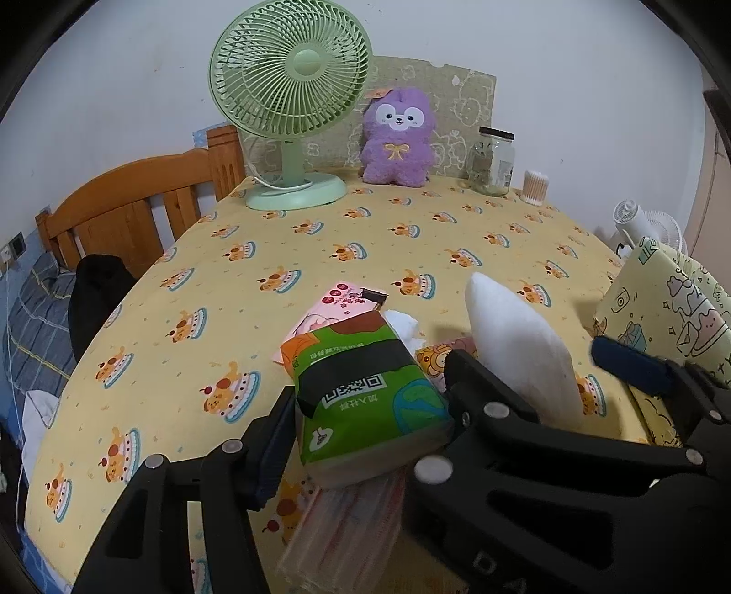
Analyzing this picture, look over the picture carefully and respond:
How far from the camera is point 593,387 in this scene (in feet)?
0.50

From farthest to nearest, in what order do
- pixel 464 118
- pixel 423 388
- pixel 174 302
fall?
pixel 464 118
pixel 174 302
pixel 423 388

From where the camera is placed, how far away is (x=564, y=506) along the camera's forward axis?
0.109 ft

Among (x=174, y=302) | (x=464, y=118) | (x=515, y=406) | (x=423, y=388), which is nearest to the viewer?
(x=515, y=406)

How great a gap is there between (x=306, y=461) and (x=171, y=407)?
0.12 meters

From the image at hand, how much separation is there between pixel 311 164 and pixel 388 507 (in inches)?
25.03

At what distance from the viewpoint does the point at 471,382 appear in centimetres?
9.1

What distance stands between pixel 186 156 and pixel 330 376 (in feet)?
2.21

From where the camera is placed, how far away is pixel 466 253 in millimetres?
287

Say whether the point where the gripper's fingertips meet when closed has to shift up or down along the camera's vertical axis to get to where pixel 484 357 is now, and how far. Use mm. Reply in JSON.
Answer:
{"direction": "up", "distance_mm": 19}

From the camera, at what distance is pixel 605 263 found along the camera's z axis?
311mm

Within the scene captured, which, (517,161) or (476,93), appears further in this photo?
(517,161)

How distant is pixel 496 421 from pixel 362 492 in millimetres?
80

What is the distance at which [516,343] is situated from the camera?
0.11 m

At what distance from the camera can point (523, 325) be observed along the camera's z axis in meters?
0.11

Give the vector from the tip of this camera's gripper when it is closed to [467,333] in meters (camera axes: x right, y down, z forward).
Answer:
(0.071, -0.025, 0.063)

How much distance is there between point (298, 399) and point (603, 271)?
41.5 centimetres

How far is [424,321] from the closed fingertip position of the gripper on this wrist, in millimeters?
89

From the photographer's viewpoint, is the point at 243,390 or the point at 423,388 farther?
the point at 243,390

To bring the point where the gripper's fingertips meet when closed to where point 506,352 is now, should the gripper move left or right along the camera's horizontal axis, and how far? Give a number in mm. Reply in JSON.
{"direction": "right", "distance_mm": 57}

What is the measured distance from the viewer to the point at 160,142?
44.2 cm

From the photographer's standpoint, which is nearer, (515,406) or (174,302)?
(515,406)

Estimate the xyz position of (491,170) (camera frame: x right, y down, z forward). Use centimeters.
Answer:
(24.2, -29.3, 45.8)

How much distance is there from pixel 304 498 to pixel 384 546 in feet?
0.14

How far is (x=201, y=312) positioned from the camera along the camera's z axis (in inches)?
8.01

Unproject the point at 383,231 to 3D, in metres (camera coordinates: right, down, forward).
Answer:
(0.017, -0.104, 0.319)

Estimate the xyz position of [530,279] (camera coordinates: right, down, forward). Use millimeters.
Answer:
(168, -42, 255)
